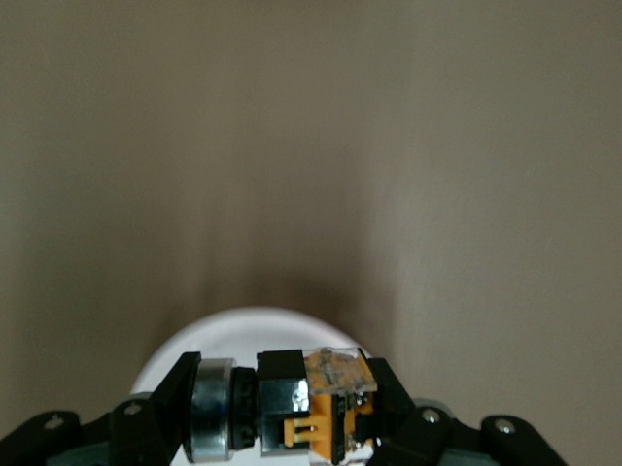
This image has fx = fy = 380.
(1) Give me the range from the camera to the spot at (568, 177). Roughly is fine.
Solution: 24 centimeters
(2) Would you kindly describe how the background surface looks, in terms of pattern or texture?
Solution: It looks mostly plain, with soft, blurry darker shading near the middle.
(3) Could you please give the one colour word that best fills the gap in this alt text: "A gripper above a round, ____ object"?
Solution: White
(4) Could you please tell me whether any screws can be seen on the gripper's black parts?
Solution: Yes, there are screws visible on the gripper's black parts.
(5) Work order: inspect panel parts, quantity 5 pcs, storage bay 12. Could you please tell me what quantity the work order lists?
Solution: The work order lists a quantity of 5 pcs.
